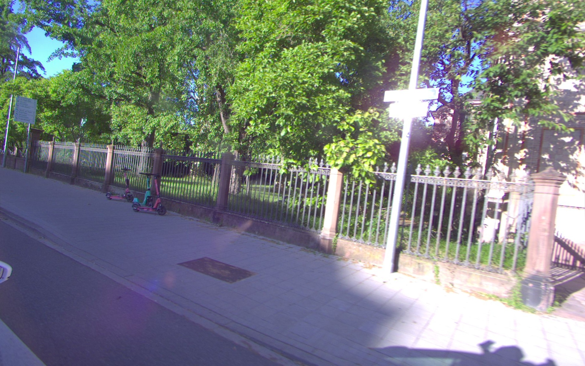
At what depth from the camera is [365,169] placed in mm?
5912

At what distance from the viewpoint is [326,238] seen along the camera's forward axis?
6649 mm

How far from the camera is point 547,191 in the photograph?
4569 millimetres

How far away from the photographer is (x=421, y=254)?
5651 millimetres

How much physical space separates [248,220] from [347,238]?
290cm

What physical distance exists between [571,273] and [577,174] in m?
2.67

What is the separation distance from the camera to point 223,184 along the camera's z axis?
880cm

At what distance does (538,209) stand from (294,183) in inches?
215

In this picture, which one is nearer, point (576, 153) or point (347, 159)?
point (347, 159)

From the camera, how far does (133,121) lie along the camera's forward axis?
3300 cm

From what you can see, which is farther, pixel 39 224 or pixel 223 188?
pixel 223 188

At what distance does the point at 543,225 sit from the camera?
4.58m

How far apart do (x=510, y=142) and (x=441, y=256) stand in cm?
572

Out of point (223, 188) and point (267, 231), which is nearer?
point (267, 231)

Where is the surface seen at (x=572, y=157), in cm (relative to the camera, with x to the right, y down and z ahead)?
(773, -90, 834)

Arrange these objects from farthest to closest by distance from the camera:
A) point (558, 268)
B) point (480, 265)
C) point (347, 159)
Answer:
1. point (558, 268)
2. point (347, 159)
3. point (480, 265)

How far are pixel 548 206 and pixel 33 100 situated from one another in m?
25.5

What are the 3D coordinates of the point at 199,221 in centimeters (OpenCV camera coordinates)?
(-281, 86, 894)

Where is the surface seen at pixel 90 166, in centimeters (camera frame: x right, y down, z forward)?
(-971, -115, 1435)

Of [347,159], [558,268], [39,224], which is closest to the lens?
[347,159]

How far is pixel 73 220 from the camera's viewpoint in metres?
7.34

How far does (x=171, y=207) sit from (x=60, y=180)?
10.4 m

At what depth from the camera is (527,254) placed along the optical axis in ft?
17.9
